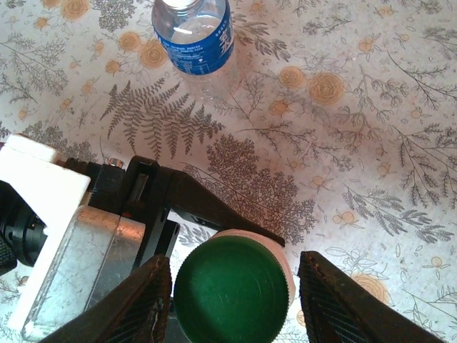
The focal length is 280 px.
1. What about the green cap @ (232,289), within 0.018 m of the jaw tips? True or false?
True.
